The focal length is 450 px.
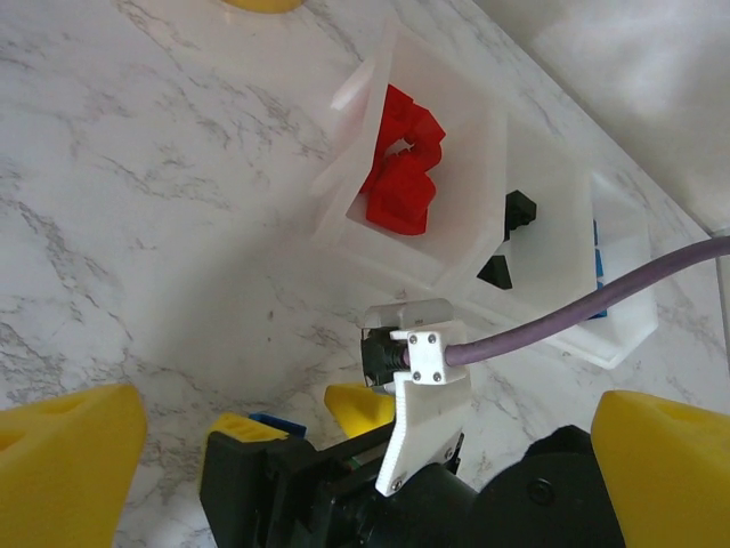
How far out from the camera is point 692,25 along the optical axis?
0.534m

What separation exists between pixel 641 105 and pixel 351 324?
0.590 m

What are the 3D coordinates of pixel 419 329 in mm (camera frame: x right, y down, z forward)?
(22, 22, 175)

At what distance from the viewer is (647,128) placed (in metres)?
0.679

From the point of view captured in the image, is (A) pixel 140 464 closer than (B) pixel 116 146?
Yes

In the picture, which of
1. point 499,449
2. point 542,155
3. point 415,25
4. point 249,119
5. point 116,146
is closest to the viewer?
point 116,146

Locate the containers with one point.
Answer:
(467, 160)

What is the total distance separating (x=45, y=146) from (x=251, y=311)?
15.3 centimetres

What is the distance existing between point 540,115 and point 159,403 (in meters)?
0.554

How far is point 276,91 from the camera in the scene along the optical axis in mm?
356

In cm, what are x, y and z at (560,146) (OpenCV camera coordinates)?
(19.0, -12.1, 42.8)

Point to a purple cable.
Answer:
(594, 307)

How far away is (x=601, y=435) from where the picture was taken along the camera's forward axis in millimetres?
92

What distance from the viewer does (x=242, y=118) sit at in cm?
33.2

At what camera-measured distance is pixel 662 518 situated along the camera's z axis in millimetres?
74

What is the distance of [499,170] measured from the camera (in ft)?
1.177

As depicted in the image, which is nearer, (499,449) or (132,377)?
(132,377)

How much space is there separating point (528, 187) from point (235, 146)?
302mm

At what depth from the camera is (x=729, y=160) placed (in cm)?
68.3
